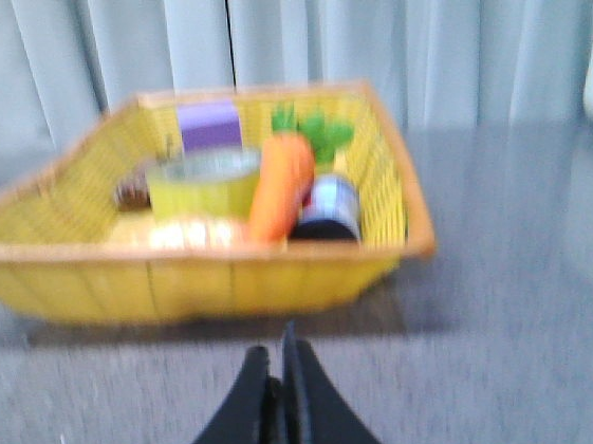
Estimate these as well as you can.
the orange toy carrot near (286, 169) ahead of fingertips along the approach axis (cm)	25.0
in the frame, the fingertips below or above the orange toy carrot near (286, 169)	below
